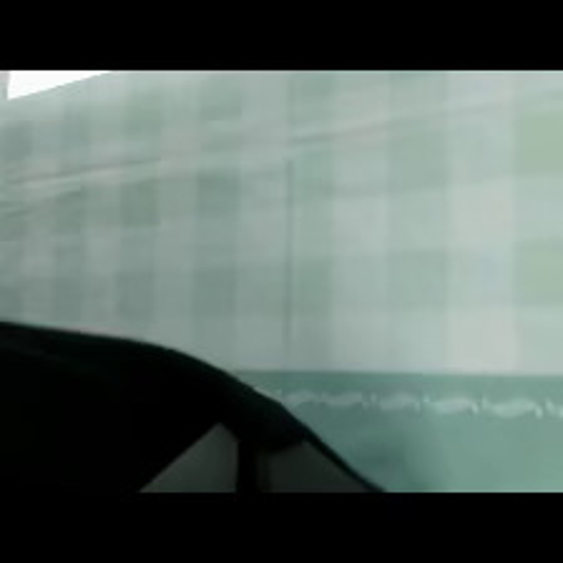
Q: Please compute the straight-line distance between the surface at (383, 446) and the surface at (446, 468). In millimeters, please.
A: 42 mm
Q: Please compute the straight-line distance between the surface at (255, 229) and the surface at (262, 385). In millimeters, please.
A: 123 mm
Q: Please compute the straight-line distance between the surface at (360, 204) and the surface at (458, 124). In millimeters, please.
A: 83 mm
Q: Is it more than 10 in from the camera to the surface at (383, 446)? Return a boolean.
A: true
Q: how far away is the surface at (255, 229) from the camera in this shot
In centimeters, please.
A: 45.5 cm
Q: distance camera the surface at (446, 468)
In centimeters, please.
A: 37.2 cm
